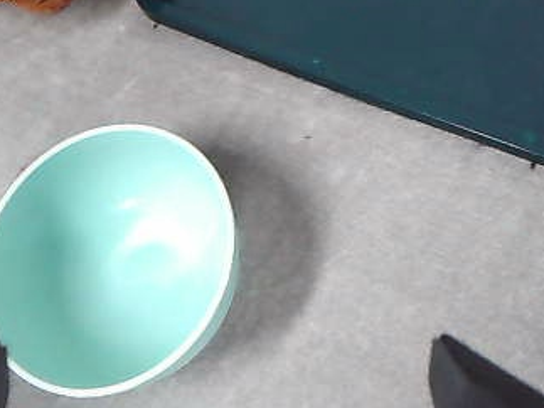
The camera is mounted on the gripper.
<question>What's the distance from my viewpoint to the teal bowl at (108, 258)? Round it.</question>
<answer>0.37 meters.</answer>
<question>Does the spot at (329, 199) fall at a range of less than 0.3 meters from the camera?</question>
<answer>Nope.</answer>
<question>What depth would a depth sensor at the camera report for the spot at (142, 319)? Round it.</question>
<answer>0.35 meters.</answer>
<question>What is the distance between the teal bowl at (108, 258) and the spot at (329, 199), measured point to point? Round it.</question>
<answer>0.11 meters.</answer>
<question>I want to know how far the spot at (199, 306) is from the camera. Round it.</question>
<answer>0.35 meters.</answer>
<question>closer to camera: the spot at (320, 14) or the spot at (34, 260)?</question>
<answer>The spot at (34, 260).</answer>
